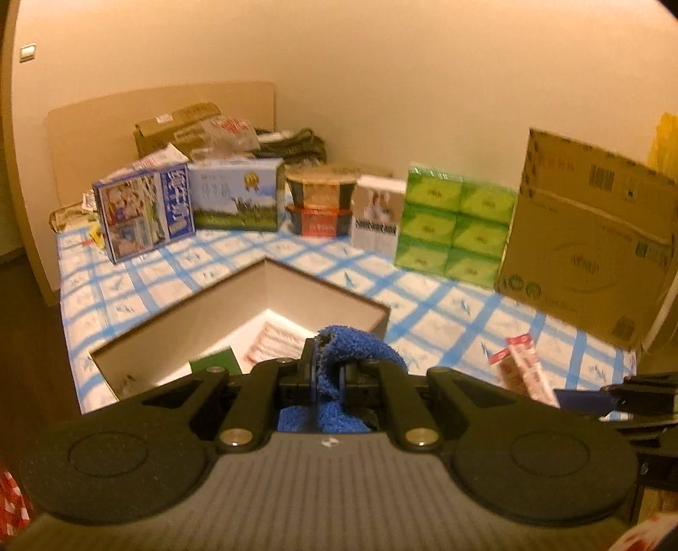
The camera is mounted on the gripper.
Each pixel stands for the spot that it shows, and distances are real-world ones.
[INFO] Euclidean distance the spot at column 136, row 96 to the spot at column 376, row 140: 4.0 feet
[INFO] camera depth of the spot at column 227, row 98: 5.1 feet
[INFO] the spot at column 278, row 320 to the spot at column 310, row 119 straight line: 4.6 feet
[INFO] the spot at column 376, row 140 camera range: 4.6 feet
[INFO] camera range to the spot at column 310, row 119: 5.4 feet
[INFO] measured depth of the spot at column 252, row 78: 5.3 feet
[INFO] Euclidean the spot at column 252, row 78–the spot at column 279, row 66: 0.6 feet
